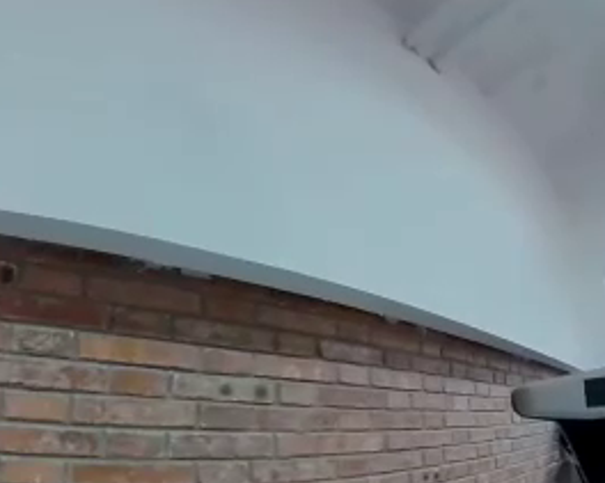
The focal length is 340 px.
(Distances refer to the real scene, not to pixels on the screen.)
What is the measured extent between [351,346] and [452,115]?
126.6cm

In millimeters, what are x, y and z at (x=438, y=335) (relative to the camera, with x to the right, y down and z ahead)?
(467, 293, 1144)

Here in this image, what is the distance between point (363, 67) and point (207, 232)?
0.958 meters

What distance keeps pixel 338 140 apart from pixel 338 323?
1.534ft

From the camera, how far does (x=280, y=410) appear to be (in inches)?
26.74

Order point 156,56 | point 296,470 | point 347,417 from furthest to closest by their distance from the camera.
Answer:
point 347,417, point 156,56, point 296,470

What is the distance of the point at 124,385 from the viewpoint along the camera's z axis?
513 mm

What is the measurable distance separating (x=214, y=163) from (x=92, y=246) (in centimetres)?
27.2

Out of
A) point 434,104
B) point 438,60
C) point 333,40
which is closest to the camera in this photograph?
point 333,40

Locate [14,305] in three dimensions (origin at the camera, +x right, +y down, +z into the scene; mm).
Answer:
(-484, 80, 458)

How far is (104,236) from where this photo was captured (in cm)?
51.0

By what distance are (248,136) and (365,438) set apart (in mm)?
764

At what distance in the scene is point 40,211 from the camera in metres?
0.432

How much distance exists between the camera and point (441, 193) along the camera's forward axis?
47.69 inches

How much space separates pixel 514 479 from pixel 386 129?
1494 mm

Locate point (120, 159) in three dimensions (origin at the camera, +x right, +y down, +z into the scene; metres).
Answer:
(-0.295, -0.154, 0.549)

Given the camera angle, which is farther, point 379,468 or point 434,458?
point 434,458

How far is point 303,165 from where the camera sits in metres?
0.812

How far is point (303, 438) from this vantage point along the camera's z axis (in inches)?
26.99

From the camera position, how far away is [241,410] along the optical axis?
62.6 cm

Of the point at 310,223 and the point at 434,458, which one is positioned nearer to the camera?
the point at 310,223

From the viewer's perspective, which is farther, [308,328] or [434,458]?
[434,458]

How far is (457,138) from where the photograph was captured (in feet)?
5.060
